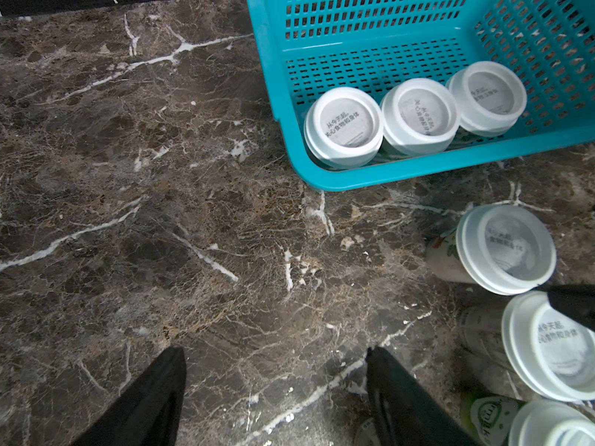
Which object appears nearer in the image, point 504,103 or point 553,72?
point 504,103

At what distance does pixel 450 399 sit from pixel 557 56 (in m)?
0.357

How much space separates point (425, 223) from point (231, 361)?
0.249 meters

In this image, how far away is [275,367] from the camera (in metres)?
0.240

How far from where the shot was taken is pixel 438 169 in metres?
0.196

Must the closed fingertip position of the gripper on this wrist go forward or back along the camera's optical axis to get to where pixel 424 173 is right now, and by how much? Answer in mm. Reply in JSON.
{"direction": "forward", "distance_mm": 97}

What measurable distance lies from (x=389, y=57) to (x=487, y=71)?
132 millimetres

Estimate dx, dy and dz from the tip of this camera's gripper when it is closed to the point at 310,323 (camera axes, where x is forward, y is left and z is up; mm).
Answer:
(158, -21, -46)

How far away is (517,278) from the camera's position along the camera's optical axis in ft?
0.711

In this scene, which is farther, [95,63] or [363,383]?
[95,63]

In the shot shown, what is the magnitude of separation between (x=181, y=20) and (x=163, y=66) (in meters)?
0.077

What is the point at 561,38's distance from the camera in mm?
295

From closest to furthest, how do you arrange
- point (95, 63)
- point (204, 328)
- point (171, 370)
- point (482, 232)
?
1. point (171, 370)
2. point (482, 232)
3. point (204, 328)
4. point (95, 63)

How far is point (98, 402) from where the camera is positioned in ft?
0.694

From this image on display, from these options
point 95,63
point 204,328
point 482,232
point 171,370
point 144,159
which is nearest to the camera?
point 171,370

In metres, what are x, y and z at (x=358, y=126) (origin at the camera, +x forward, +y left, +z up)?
(0.230, -0.054, 0.082)

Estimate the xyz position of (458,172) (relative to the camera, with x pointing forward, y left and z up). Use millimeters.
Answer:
(322, -194, 58)

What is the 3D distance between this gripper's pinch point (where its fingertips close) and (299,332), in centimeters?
16.4

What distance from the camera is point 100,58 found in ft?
0.970

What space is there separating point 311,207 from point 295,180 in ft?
0.115

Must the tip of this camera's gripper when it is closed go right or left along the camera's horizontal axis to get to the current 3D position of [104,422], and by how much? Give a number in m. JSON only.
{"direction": "left", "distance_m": 0.039}

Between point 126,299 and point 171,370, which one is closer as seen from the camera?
point 171,370

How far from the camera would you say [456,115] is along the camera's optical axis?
23.5 cm

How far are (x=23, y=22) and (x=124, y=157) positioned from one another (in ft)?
0.806

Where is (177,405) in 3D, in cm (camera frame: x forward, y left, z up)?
(8.7, 4.3, -6.1)

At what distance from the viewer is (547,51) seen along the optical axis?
301mm

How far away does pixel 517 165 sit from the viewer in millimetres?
336
